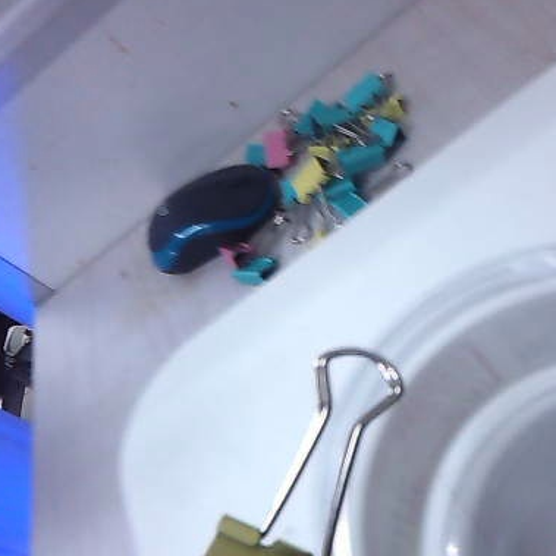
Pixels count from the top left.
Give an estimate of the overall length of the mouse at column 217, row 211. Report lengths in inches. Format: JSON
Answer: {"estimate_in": 3.7}
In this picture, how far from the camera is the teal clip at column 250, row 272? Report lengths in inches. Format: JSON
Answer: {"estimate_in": 15.9}
